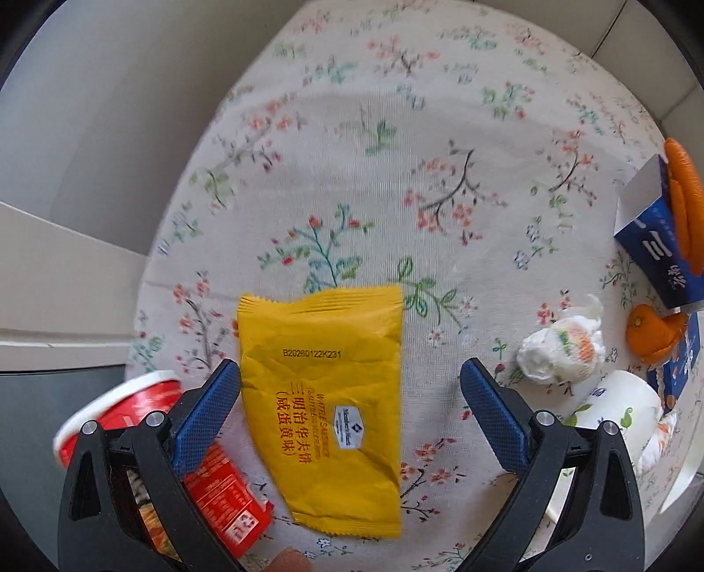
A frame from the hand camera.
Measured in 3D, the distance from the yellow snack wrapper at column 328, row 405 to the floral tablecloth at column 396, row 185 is 4.3 inches.
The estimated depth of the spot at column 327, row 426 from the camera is 4.2 inches.
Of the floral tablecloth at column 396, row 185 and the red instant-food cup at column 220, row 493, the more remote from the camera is the floral tablecloth.
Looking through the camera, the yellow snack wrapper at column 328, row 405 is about 4.2 inches away.
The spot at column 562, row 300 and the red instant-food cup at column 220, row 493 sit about 7.6 inches from each other.
